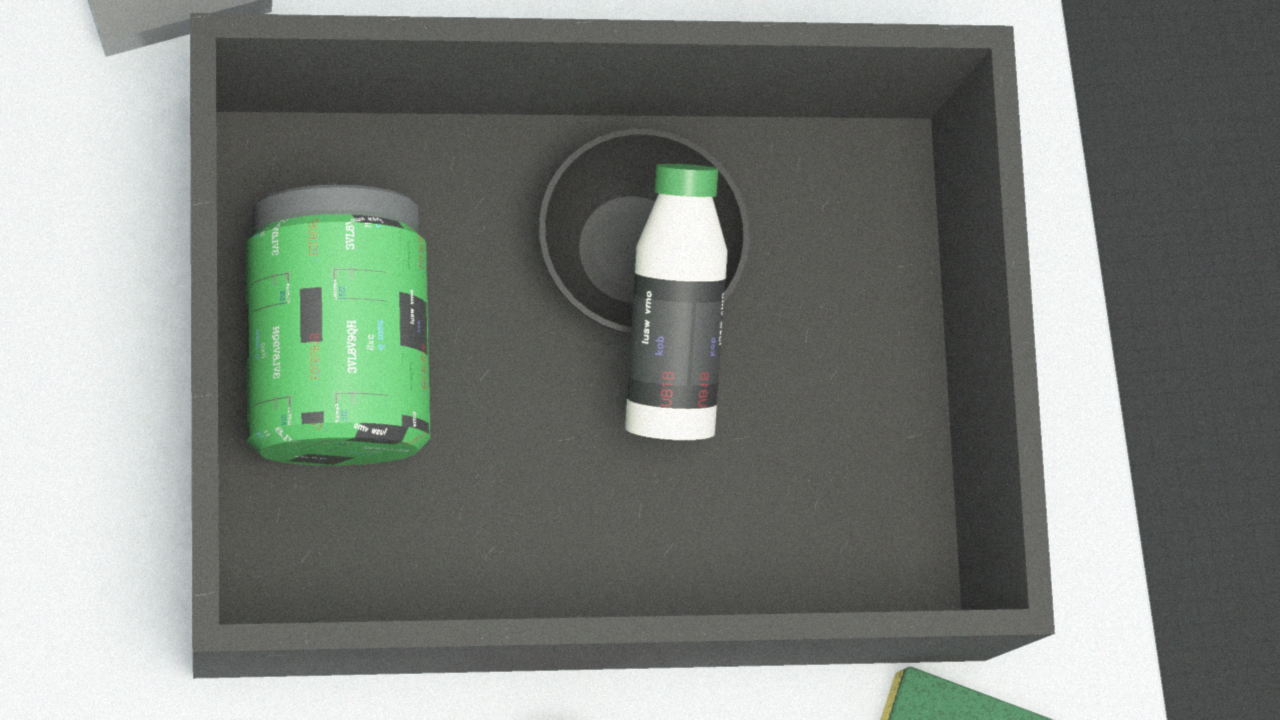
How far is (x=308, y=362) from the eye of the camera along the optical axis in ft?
4.296

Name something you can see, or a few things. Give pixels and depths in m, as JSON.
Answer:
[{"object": "jar", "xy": [336, 327], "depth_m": 1.312}]

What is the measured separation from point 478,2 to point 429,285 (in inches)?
6.14

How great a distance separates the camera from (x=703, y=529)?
1.409 meters

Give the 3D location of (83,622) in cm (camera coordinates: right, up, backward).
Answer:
(-27.1, -12.8, -135.5)

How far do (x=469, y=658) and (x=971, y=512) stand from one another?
0.271 m

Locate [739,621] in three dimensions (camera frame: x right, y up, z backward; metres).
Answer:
(0.046, -0.121, -1.282)

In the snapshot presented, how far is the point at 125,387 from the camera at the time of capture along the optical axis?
4.535 feet

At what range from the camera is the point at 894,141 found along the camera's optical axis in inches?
57.85

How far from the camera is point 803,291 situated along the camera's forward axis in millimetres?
1444

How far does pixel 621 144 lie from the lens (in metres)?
1.411

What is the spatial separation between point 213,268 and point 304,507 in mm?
156

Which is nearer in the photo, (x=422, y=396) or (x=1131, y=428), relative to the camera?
(x=422, y=396)

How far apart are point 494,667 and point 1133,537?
345mm

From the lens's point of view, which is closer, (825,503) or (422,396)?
(422,396)

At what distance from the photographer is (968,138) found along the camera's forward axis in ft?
4.605

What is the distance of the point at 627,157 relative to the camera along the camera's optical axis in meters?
1.421

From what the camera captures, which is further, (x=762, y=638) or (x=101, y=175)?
(x=101, y=175)
